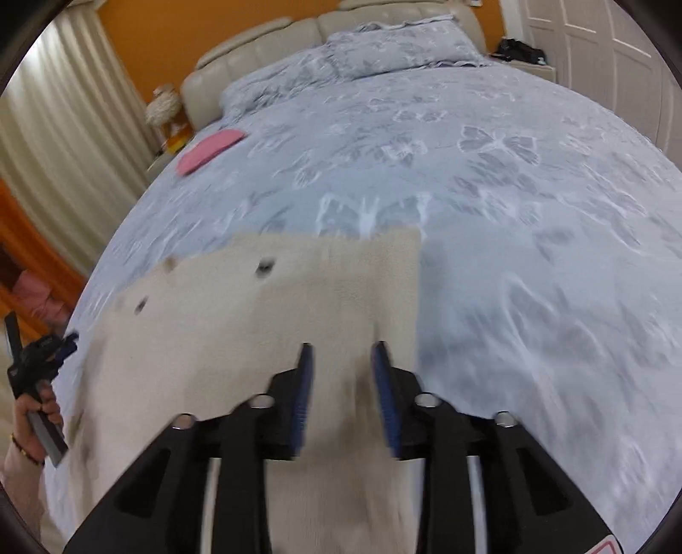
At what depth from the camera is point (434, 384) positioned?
156 mm

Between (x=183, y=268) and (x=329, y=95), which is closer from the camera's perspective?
(x=183, y=268)

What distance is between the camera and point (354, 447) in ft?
0.450

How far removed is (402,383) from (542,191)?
287 mm

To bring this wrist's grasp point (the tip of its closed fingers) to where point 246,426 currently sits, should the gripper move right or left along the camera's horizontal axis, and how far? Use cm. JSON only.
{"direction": "left", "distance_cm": 2.8}

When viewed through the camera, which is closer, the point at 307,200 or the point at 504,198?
the point at 504,198

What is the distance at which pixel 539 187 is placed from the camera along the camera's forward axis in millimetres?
229

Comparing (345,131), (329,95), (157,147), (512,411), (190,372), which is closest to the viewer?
(512,411)

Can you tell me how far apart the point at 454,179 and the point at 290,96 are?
0.963 metres

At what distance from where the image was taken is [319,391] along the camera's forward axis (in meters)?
0.168

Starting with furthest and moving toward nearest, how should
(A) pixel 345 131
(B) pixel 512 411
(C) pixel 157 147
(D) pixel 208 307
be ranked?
(C) pixel 157 147, (A) pixel 345 131, (D) pixel 208 307, (B) pixel 512 411

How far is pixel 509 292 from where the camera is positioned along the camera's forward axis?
0.574 feet

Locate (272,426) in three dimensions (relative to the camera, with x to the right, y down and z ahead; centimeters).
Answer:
(-2.1, 4.2, 6.9)

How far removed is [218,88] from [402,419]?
5.569 feet

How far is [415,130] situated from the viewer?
38.2 cm

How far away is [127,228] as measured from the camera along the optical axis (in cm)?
59.3

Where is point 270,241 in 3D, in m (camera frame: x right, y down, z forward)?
(-0.079, -0.050, 0.284)

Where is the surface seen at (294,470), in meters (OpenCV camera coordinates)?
(-0.030, 0.114, 0.135)

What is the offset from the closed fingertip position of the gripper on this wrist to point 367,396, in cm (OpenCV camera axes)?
(1.5, 3.3, 2.8)

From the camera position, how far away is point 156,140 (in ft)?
4.847

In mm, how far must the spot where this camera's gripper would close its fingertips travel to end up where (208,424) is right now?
75

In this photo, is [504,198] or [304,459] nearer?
[304,459]

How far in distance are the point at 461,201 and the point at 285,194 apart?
0.772 feet

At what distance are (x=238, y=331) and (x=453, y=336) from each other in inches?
6.98

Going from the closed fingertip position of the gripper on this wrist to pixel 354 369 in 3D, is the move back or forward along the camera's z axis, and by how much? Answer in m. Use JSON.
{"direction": "forward", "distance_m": 0.042}

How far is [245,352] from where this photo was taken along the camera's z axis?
0.205m

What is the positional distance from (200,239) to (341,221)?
23.0cm
